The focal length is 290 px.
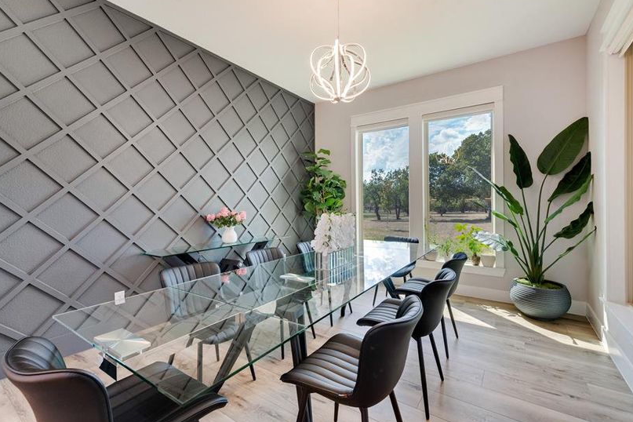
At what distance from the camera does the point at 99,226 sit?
2622 mm

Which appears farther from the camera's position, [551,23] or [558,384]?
[551,23]

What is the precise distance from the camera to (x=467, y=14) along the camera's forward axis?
2.65 m

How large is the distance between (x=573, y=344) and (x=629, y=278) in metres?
0.74

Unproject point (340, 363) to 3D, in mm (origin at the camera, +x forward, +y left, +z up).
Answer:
(1456, -118, -749)

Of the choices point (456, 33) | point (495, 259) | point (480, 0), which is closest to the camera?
point (480, 0)

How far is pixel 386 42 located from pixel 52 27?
9.89 ft

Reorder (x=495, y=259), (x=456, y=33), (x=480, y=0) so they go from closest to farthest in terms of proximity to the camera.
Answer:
1. (x=480, y=0)
2. (x=456, y=33)
3. (x=495, y=259)

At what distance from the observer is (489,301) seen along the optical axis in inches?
142

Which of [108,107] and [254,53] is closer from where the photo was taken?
[108,107]

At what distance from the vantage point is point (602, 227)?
2.44m

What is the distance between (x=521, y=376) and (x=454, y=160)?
105 inches

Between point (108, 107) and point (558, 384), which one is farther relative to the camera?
point (108, 107)

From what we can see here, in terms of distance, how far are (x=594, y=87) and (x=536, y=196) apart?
3.91 ft

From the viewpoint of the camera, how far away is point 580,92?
3045 millimetres

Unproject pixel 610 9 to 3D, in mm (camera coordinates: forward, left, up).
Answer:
(2138, -2261, 1554)

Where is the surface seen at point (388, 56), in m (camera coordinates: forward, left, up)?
(3.43, -0.87, 1.87)

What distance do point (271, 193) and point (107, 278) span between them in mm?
2238

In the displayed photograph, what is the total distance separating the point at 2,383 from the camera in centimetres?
217

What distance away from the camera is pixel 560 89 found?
3.15 metres

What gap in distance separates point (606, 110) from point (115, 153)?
13.9 feet

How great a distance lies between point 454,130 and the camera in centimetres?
392

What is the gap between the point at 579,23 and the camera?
2.79 metres
